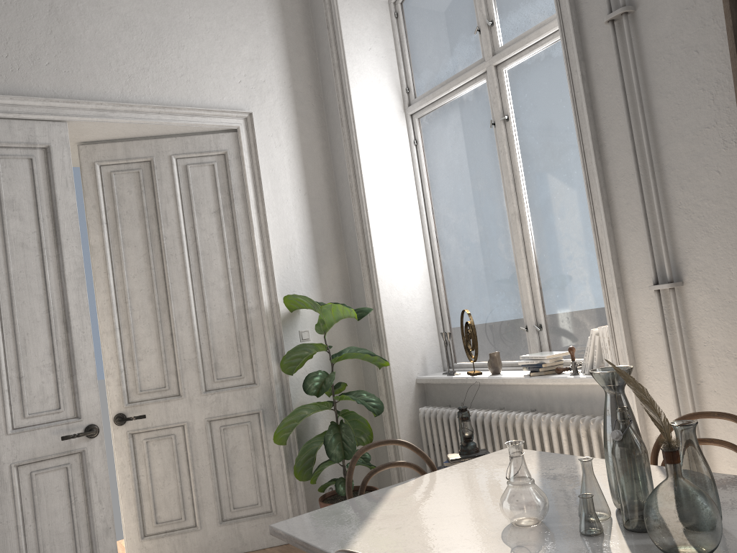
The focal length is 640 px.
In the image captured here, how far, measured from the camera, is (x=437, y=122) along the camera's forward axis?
178 inches

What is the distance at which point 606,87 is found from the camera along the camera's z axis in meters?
2.80

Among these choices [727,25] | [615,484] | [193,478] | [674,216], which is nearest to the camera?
[615,484]

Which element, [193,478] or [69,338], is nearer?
[69,338]

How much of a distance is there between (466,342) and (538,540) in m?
2.64

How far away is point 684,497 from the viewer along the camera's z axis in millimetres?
1370

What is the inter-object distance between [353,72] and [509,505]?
11.6 ft

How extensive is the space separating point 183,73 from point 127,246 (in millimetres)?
1201

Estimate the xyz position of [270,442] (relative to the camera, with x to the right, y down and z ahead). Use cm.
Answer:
(-65, 107, 426)

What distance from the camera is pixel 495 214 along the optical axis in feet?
13.5

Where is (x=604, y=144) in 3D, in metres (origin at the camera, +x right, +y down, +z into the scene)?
(1.05, -0.61, 2.83)

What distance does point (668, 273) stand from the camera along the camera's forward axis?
259cm

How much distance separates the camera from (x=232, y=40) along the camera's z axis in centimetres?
445

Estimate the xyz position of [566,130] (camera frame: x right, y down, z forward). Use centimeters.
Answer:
(112, -86, 361)

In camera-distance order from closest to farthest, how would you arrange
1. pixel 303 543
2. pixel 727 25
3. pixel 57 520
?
pixel 303 543
pixel 727 25
pixel 57 520

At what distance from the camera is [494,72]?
156 inches

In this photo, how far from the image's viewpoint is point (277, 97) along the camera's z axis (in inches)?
180

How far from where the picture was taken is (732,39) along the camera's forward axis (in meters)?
2.26

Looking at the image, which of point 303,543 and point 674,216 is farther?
point 674,216

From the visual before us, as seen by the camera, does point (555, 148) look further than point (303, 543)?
Yes

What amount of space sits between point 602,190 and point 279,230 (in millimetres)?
2324

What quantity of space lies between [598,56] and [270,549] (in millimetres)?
3485

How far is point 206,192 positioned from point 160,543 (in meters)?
2.31
